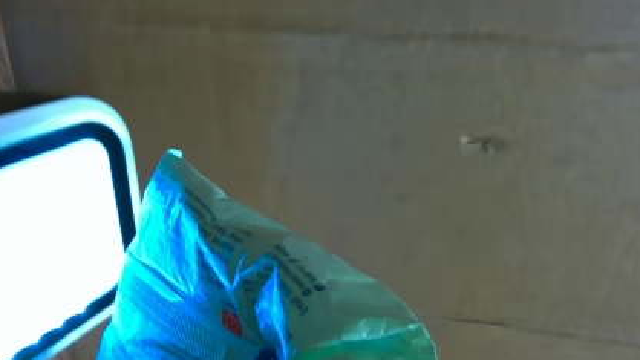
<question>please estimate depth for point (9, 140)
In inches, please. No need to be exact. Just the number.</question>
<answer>5</answer>
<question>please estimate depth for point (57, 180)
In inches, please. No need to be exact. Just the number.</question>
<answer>6</answer>
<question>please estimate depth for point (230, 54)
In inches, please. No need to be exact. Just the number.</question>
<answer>9</answer>
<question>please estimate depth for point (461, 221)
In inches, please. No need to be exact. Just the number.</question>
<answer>10</answer>
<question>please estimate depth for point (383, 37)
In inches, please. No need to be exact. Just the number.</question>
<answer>9</answer>
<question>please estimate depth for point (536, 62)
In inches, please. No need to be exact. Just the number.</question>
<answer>9</answer>
